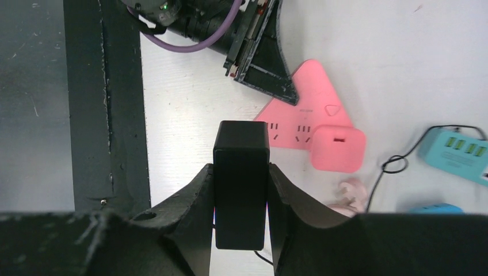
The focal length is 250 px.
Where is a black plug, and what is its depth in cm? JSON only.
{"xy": [241, 141], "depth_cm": 13.8}
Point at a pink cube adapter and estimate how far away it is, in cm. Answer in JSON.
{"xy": [340, 148], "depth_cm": 30.9}
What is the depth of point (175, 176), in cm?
37.7
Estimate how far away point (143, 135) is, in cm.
38.4
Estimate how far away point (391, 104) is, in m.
0.343
